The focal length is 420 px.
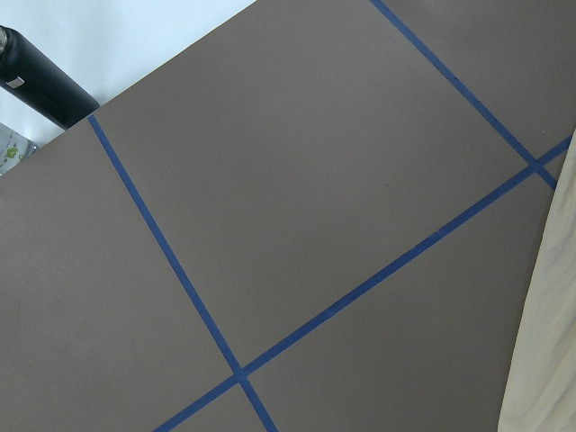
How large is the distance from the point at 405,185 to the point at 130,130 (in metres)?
0.360

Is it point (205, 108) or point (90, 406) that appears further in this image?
point (205, 108)

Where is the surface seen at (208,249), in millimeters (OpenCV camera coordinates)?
(-95, 37, 497)

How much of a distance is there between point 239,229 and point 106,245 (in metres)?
0.169

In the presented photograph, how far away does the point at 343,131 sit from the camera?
0.509 meters

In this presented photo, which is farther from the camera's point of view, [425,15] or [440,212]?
[425,15]

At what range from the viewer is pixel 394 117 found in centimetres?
50.4

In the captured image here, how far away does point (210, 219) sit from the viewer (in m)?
0.506

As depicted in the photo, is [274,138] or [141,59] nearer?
[274,138]

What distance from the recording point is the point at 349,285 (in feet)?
1.517

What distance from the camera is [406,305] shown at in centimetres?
44.8

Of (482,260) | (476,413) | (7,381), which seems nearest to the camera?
(476,413)

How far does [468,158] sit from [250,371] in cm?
34.1

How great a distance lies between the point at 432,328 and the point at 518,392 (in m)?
0.098

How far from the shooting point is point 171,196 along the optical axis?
1.710 ft

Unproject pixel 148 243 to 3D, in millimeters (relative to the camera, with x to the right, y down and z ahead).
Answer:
(-170, 30, 510)

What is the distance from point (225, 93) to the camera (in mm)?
548

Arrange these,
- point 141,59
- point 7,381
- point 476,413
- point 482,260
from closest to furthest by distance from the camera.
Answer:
point 476,413 < point 482,260 < point 7,381 < point 141,59

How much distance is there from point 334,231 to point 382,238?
5.4 centimetres

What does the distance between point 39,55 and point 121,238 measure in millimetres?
258

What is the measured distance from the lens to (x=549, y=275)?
0.432m

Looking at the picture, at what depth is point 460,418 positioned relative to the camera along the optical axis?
1.360 ft

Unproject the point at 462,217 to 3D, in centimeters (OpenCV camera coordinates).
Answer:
(19.2, -0.1, 46.3)
